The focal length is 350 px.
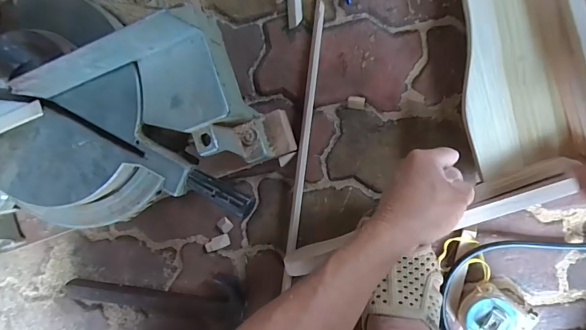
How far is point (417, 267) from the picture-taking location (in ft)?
1.41

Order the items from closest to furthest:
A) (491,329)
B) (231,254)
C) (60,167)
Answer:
(491,329) → (60,167) → (231,254)

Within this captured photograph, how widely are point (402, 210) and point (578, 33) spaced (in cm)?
28.2

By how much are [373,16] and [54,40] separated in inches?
15.13

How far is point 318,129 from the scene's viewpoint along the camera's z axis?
0.49 m

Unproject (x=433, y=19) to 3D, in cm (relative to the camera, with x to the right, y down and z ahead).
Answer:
(18.8, -19.3, 44.4)

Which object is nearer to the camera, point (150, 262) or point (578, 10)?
point (578, 10)

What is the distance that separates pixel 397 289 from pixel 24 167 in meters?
0.49

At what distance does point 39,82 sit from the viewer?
405mm

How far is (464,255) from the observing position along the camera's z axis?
44.1 centimetres

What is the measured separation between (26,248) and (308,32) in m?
0.57

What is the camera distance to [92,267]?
59.7 cm

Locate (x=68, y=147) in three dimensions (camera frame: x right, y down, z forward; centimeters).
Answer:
(-26.8, -2.1, 45.1)

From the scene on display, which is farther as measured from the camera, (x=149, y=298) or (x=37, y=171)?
(x=149, y=298)

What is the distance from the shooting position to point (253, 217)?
1.745 feet

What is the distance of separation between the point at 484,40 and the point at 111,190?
486 mm

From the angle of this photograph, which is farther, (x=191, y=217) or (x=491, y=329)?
(x=191, y=217)

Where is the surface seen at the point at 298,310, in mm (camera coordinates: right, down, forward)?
(5, 114, 272)

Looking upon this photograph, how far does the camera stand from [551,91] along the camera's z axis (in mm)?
373

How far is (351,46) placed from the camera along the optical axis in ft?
1.54

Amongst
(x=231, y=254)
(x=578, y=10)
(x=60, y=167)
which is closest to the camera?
(x=578, y=10)

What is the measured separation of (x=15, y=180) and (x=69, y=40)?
19.5 centimetres

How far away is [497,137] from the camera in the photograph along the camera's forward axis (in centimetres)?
38.2
